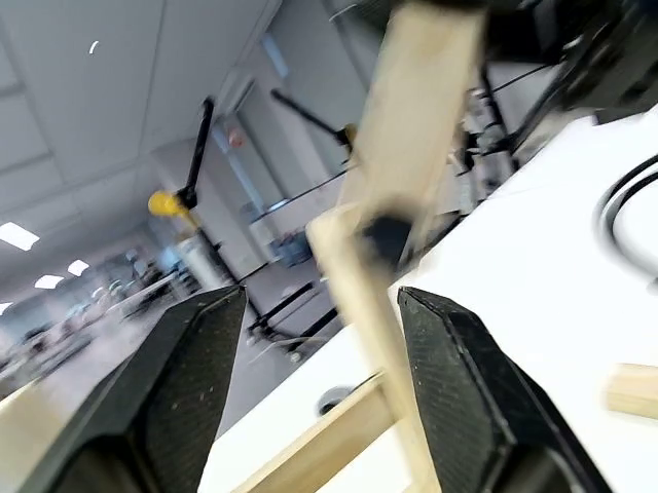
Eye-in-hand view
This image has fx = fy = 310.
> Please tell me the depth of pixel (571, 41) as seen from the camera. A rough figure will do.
approx. 136mm
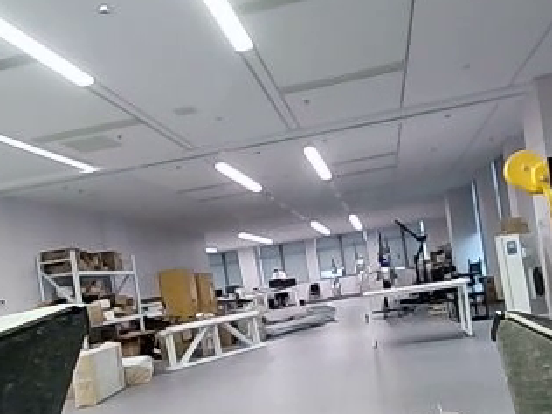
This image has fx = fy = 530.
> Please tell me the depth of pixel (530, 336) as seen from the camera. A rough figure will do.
approx. 81mm
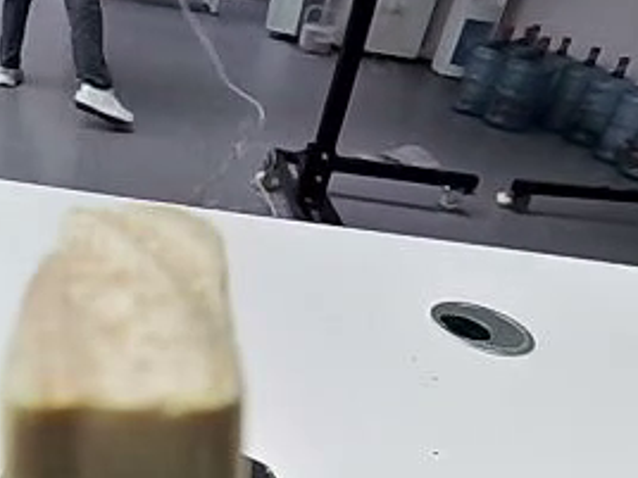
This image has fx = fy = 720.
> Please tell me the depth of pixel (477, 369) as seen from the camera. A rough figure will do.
approx. 407mm
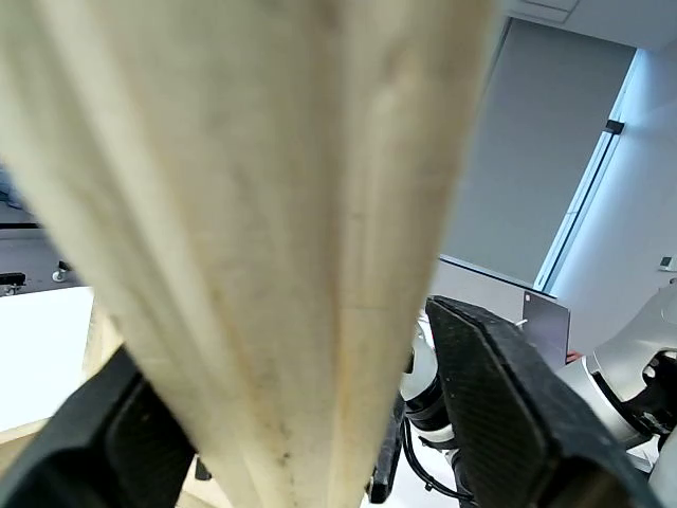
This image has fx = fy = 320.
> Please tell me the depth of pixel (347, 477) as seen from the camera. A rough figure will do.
approx. 75mm
